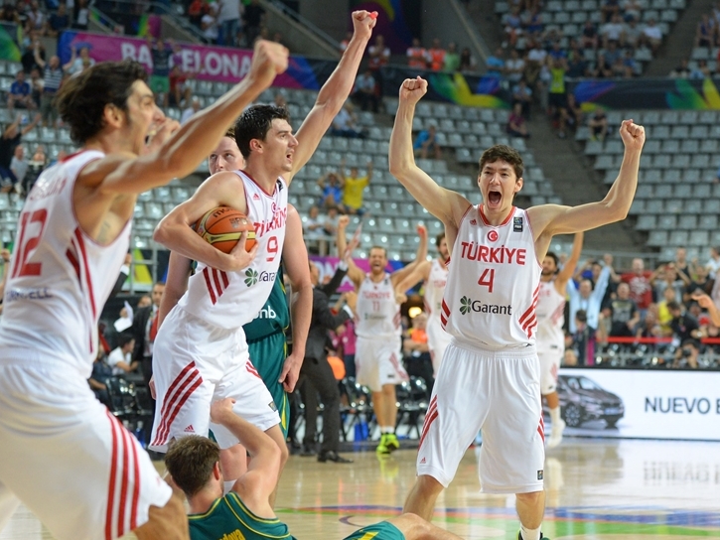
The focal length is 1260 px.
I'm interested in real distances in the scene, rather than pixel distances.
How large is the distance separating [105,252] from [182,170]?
404mm

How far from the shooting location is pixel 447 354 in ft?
22.5

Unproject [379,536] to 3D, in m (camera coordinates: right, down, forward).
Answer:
(0.08, 1.05, 4.99)

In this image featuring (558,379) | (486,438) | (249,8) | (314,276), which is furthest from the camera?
(249,8)

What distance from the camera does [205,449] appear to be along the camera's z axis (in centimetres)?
489

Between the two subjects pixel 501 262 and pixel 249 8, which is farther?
pixel 249 8

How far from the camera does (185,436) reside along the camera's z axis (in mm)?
5164

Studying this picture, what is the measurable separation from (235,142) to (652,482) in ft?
22.5

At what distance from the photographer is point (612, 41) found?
30.2 metres

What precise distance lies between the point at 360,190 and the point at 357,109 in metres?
4.01

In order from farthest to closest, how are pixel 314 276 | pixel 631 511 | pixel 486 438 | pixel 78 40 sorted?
pixel 78 40 → pixel 314 276 → pixel 631 511 → pixel 486 438

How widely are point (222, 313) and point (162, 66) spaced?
18385 millimetres

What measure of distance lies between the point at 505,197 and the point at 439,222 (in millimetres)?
18290

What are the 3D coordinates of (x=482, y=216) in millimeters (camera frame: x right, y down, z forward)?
(669, -291, 6906)

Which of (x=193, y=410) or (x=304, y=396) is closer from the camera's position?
(x=193, y=410)

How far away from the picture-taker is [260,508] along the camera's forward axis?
17.0ft

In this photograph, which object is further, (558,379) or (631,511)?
(558,379)

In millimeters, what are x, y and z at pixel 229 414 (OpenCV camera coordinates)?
(-599, 665, 5833)

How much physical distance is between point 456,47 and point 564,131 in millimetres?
3511

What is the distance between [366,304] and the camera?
1492 centimetres

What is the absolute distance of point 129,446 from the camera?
4.06 metres

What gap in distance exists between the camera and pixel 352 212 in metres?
23.3

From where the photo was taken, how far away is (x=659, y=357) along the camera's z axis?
59.2 feet
